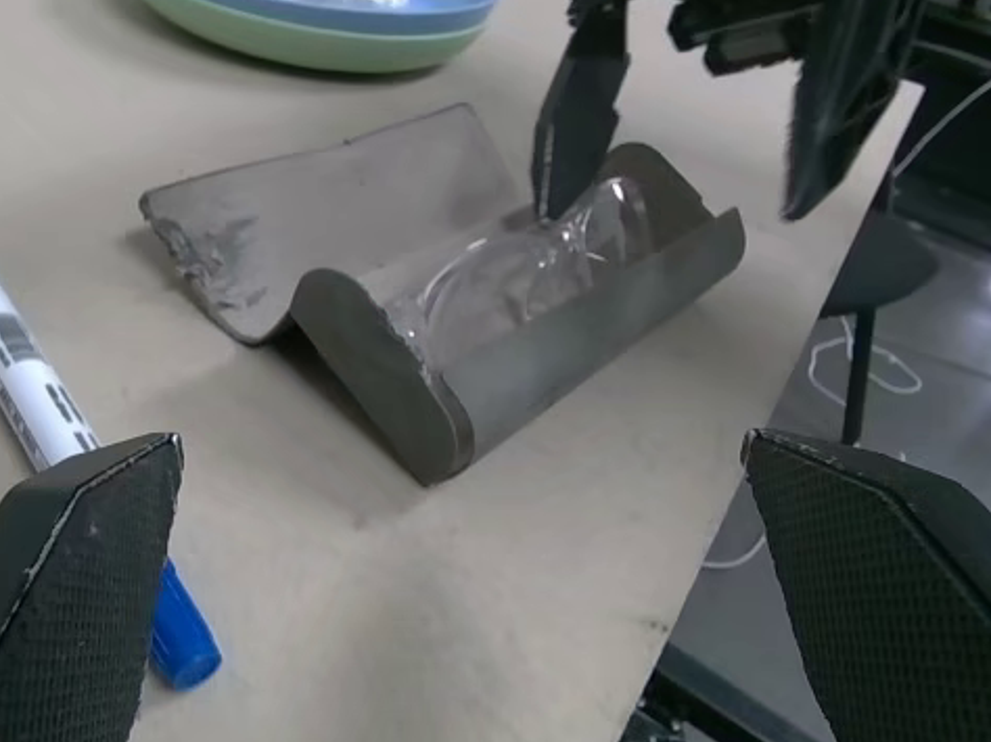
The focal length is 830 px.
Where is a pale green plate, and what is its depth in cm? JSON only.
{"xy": [268, 38], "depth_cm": 29.9}
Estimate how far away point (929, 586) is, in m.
0.07
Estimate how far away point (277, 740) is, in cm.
11.4
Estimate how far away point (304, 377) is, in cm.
17.7
